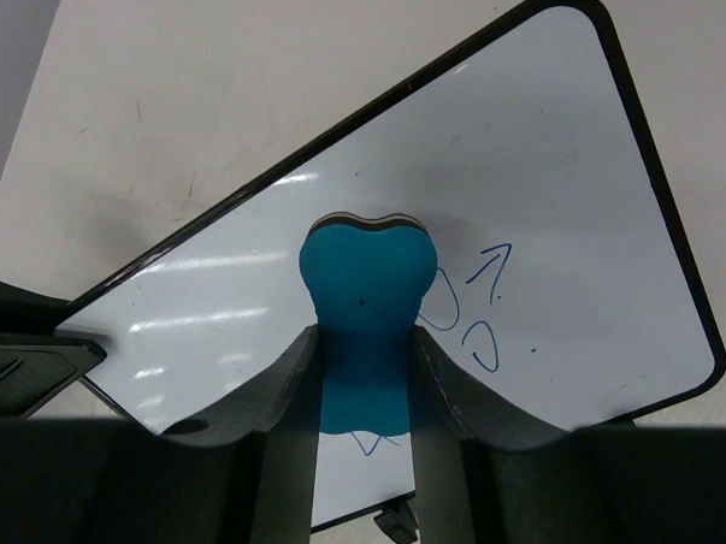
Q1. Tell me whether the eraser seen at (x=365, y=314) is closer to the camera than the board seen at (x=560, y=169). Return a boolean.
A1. true

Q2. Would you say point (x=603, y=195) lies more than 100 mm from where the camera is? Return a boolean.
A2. true

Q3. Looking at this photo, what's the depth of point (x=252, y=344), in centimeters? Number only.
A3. 24.3

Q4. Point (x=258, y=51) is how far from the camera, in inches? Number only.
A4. 15.9

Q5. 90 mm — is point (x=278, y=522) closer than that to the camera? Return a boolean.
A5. true

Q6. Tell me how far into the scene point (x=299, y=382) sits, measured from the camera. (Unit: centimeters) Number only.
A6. 9.7

